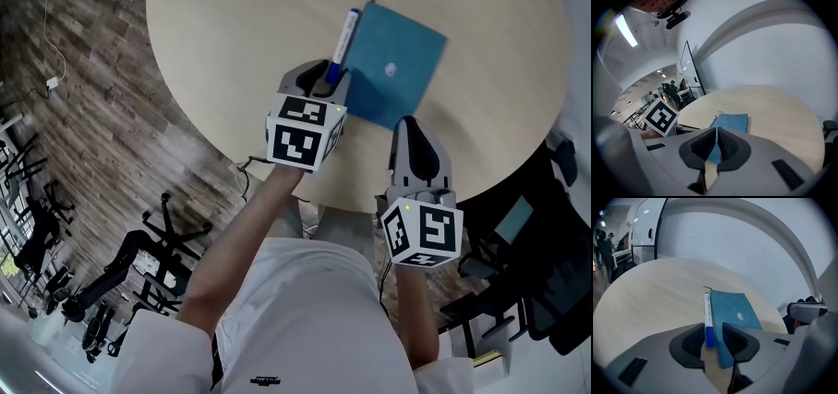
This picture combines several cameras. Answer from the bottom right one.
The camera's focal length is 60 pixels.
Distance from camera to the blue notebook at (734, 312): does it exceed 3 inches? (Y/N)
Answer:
Y
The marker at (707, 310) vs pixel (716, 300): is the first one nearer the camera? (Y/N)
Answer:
Y
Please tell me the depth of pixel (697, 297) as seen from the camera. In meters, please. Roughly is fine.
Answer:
about 0.19 meters
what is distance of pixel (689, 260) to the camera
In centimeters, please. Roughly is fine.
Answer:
about 48 centimeters
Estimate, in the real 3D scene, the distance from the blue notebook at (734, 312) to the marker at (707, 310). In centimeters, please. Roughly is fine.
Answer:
about 8 centimeters
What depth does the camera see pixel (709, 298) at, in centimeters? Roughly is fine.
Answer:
about 19 centimeters
